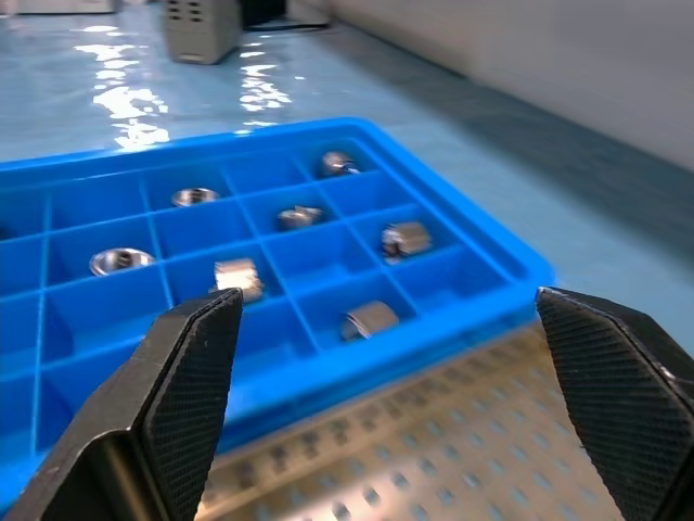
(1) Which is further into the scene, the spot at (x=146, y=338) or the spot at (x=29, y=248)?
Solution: the spot at (x=29, y=248)
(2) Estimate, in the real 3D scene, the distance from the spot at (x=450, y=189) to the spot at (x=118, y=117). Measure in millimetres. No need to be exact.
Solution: approximately 375 millimetres
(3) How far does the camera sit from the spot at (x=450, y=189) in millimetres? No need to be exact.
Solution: approximately 262 millimetres
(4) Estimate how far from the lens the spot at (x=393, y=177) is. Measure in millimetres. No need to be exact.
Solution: approximately 294 millimetres
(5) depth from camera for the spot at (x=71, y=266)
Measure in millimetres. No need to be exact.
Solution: approximately 242 millimetres
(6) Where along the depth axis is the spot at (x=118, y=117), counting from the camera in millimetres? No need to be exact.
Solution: approximately 453 millimetres
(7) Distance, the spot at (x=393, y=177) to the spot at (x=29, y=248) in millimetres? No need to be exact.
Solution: approximately 219 millimetres
